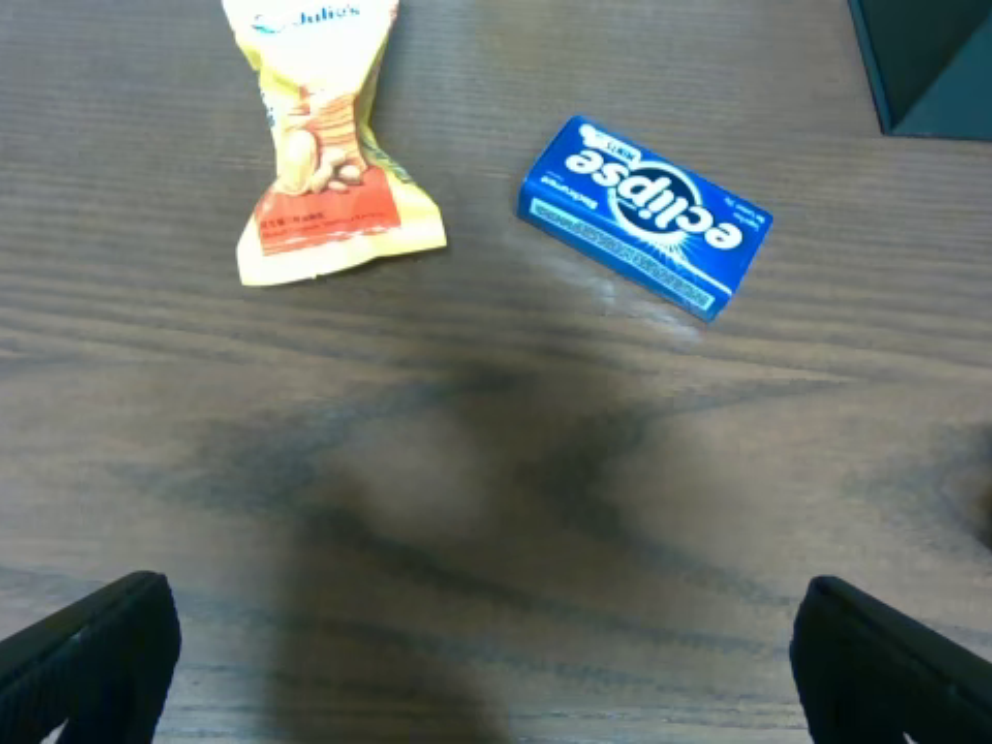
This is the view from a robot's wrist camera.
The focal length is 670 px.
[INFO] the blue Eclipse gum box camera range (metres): 0.216
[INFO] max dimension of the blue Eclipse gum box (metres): 0.076
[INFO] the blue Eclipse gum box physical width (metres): 0.038
